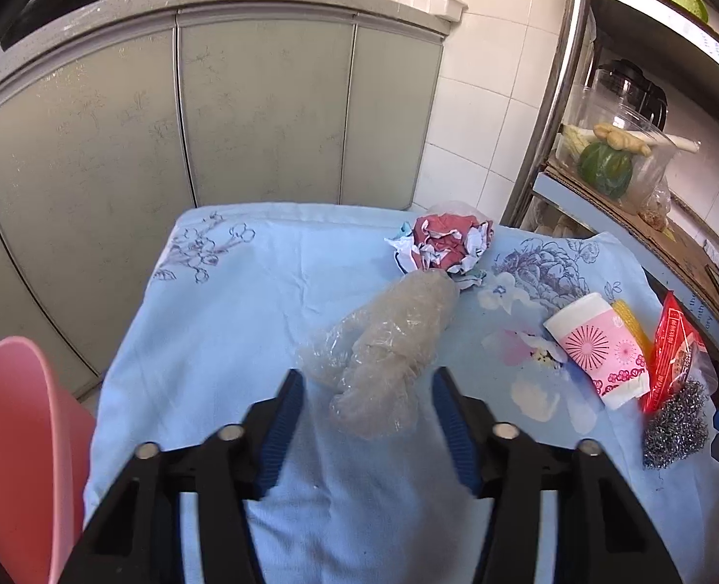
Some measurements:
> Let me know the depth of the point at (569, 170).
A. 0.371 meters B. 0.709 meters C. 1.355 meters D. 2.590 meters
A.
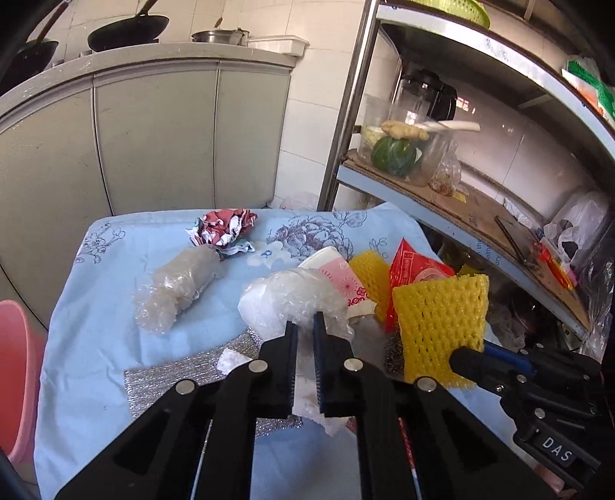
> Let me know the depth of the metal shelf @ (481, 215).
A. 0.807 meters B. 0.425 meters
B.
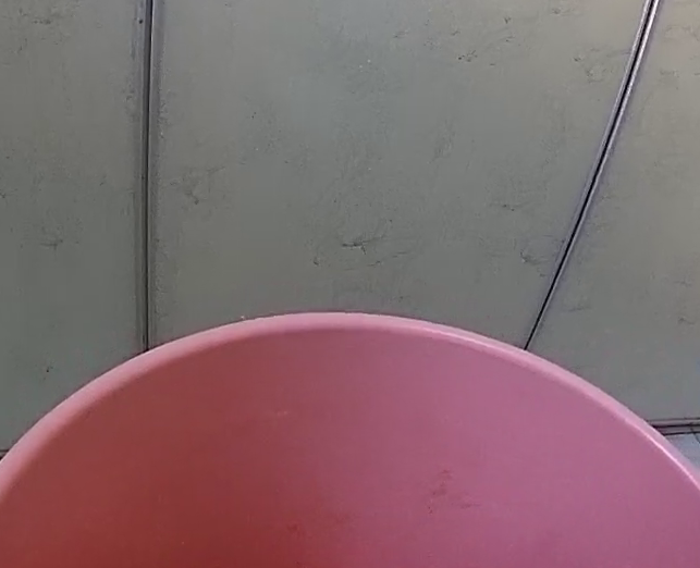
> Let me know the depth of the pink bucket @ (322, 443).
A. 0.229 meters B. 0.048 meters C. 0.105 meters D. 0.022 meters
A.
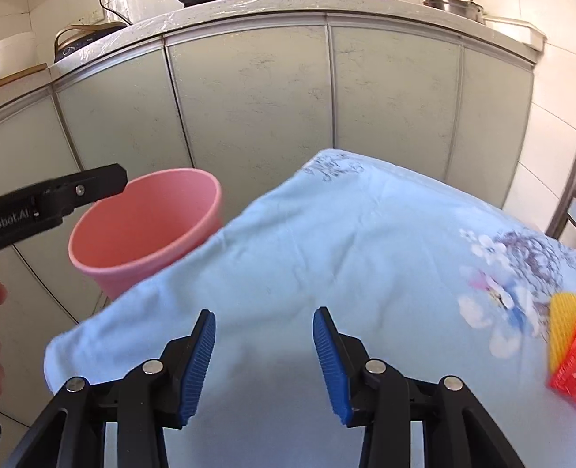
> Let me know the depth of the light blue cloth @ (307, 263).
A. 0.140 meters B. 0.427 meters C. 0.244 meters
C.
